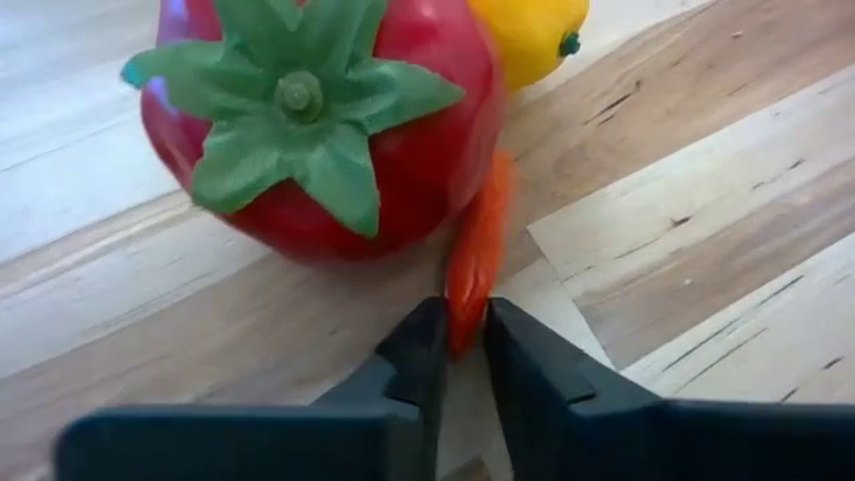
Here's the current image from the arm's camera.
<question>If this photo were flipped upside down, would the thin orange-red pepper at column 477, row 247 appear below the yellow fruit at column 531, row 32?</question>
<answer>no</answer>
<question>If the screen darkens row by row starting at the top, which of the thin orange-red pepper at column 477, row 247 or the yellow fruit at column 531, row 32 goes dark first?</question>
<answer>the yellow fruit</answer>
